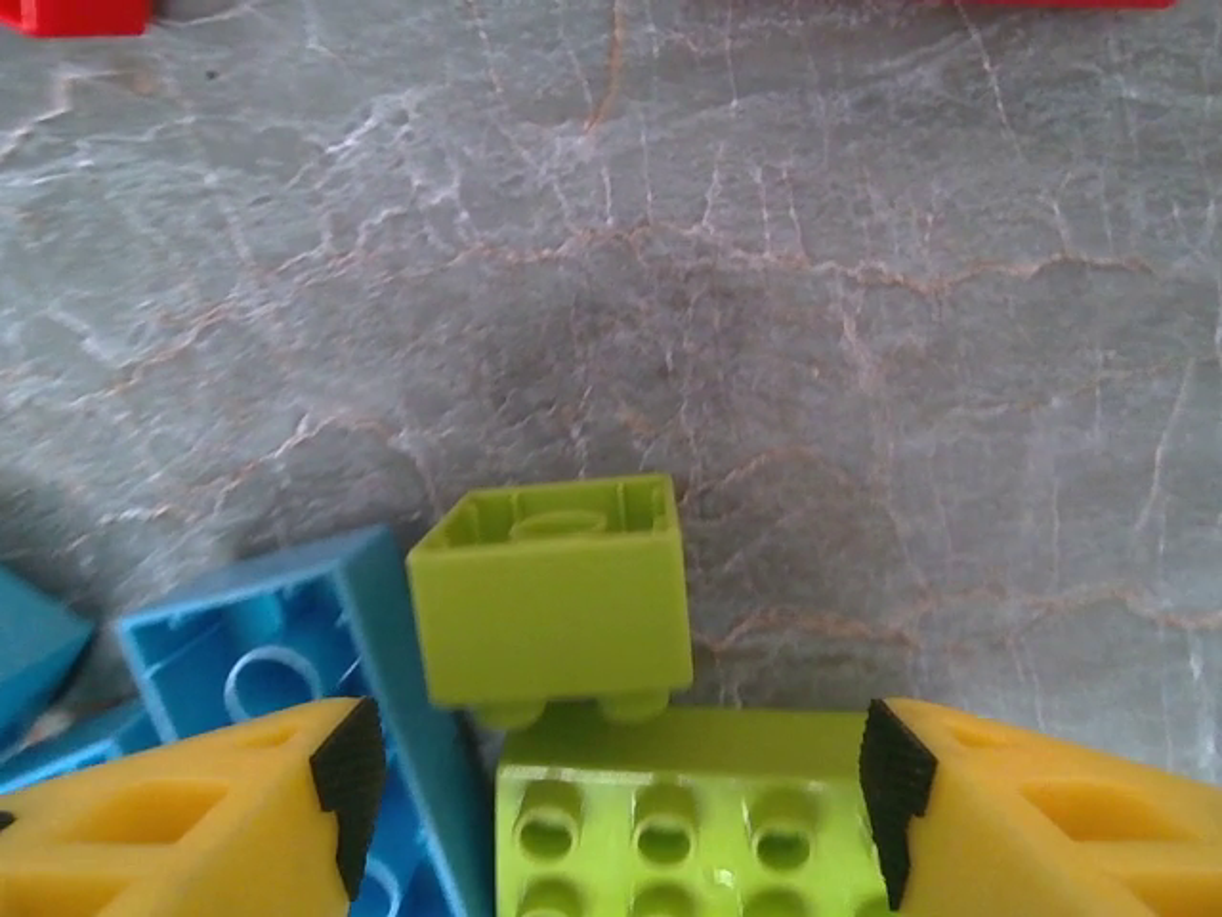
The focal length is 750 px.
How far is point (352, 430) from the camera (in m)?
0.115
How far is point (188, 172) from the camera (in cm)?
10.9
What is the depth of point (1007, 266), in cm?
10.7
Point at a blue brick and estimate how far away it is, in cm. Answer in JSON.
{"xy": [287, 669], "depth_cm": 10.3}
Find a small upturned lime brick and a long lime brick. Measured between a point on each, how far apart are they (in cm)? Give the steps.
Small upturned lime brick: pixel (554, 593), depth ≈ 8.5 cm
Long lime brick: pixel (669, 822), depth ≈ 10.1 cm
Difference in the image plane ≈ 3.7 cm
Depth difference = 10.1 − 8.5 = 1.6 cm
Total distance = √(difference in the image plane² + depth difference²) = √(3.7² + 1.6²) = 4.0 cm
